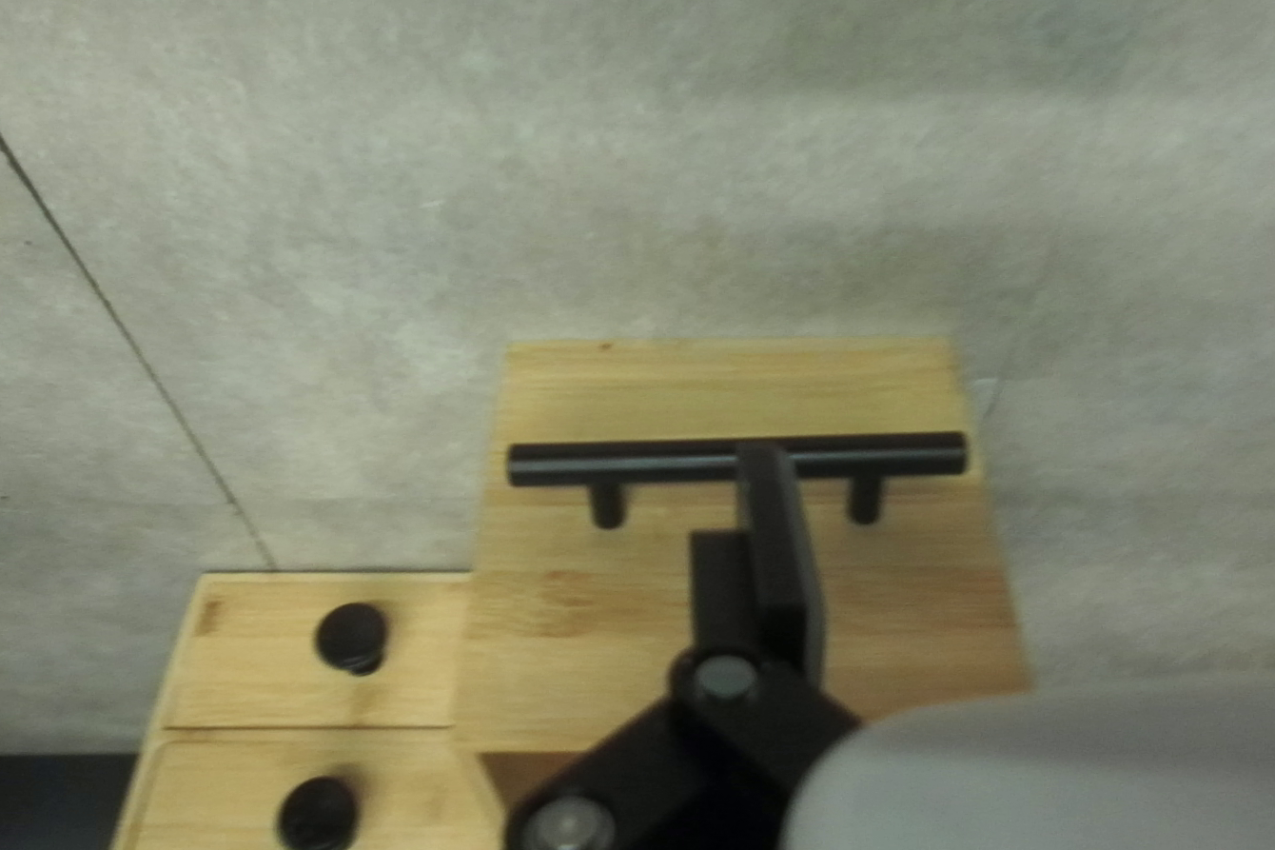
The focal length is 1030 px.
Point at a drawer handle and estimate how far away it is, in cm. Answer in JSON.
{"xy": [321, 803], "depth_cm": 40.2}
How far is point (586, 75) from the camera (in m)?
0.27
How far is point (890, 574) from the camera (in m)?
0.30
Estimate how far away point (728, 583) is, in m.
0.13
